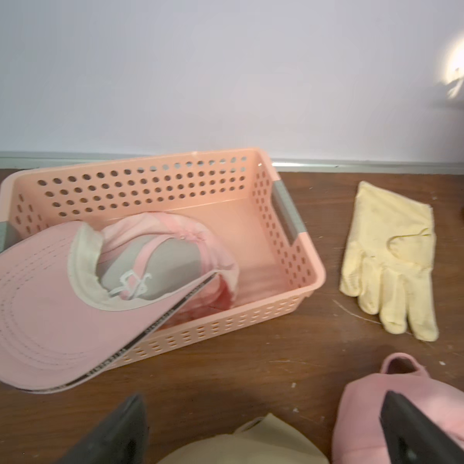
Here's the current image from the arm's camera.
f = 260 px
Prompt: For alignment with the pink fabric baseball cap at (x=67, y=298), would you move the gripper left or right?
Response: Left

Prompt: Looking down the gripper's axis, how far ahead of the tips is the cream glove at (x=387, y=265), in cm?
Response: 27.5 centimeters

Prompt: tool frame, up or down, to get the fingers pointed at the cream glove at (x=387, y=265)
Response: Down

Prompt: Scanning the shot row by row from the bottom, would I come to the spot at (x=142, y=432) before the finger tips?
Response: Yes

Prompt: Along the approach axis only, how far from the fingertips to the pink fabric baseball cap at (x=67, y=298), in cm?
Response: 12.4 centimeters

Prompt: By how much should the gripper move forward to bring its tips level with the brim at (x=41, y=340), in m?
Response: 0.087 meters

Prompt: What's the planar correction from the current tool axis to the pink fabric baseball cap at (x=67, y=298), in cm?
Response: 16.8 centimeters left, then 4.9 centimeters down

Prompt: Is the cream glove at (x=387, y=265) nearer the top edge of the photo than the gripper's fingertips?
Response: Yes

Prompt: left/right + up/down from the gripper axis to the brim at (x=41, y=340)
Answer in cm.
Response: 16.7 centimeters left, then 5.8 centimeters down

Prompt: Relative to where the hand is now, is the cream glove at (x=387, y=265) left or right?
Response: Right

